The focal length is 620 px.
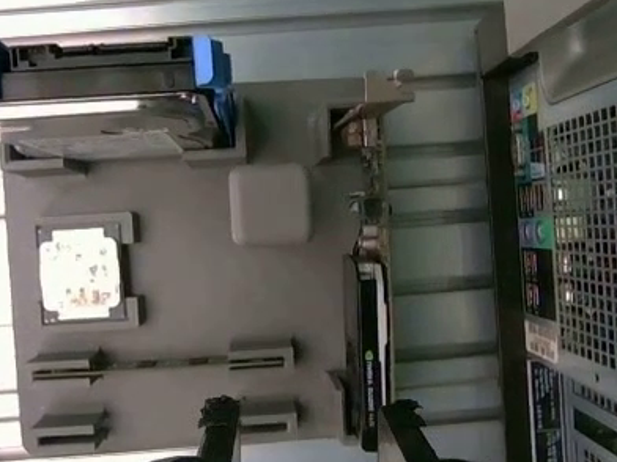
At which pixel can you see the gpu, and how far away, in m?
(370, 348), 0.286 m

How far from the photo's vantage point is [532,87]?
1.073 feet

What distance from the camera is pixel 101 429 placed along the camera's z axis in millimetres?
344

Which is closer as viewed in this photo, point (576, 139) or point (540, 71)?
point (576, 139)

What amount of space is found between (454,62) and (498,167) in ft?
0.22

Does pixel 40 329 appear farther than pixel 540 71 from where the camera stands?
Yes

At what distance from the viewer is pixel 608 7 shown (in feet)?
0.79

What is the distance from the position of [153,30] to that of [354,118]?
0.15m

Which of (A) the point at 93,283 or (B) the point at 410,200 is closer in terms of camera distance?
(A) the point at 93,283

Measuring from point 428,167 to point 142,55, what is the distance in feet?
0.68

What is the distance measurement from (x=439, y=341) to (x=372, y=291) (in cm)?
10.6

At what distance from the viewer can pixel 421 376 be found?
1.214 ft

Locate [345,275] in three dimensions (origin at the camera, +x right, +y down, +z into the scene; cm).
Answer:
(1.9, 2.3, 32.1)

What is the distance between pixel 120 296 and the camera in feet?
1.11

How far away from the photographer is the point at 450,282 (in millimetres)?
370

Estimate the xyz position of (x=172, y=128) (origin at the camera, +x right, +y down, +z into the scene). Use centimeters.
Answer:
(-5.5, -4.2, 24.8)

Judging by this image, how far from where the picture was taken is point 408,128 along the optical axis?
0.37 m

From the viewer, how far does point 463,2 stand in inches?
14.50
